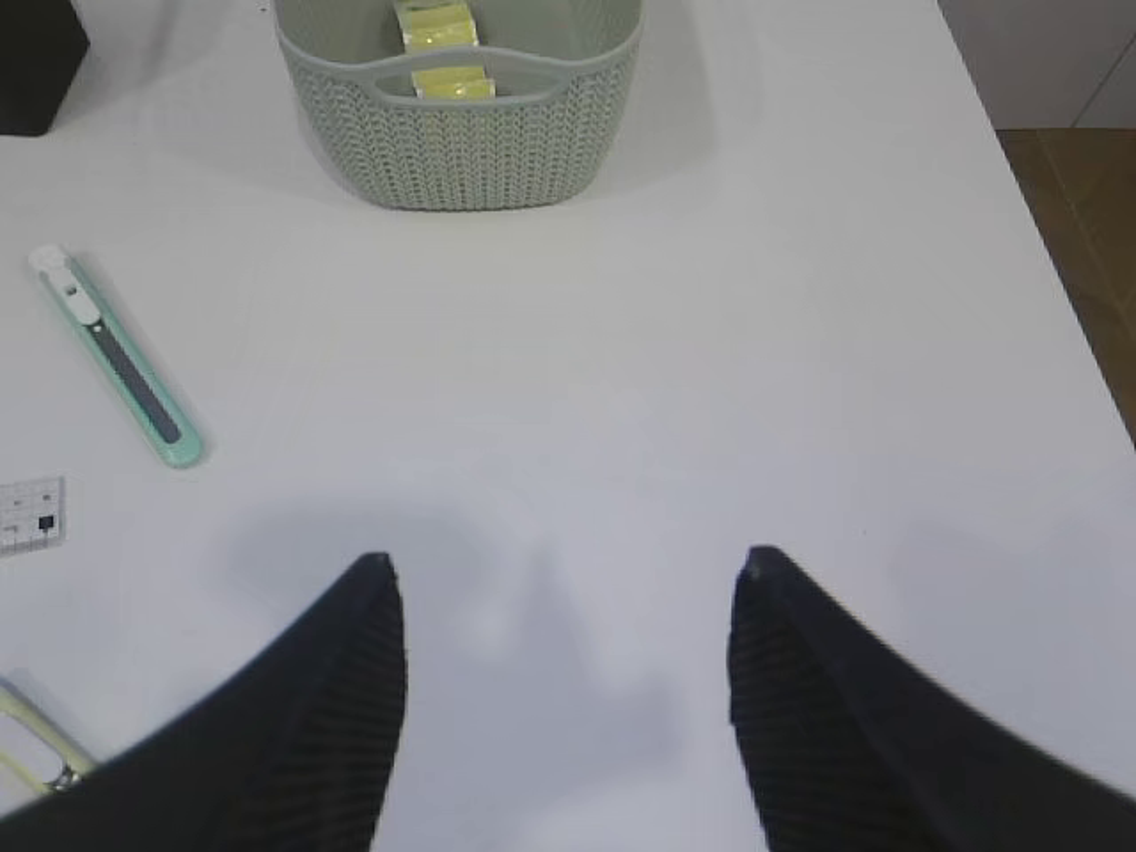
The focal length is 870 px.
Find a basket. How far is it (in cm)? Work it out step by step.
Location: (526, 146)
Edge pixels: (304, 105), (622, 105)
Size in the image = 622 - 304 = 318 px
Physical size ≈ 13.2 cm
Distance = focal length * physical size / size in the image = 870 * 13.2 / 318 = 36.1 cm
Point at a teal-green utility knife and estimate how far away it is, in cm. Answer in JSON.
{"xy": [164, 421], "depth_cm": 34.2}
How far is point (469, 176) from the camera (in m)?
0.386
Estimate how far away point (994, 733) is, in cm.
7.5
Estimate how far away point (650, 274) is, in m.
0.402
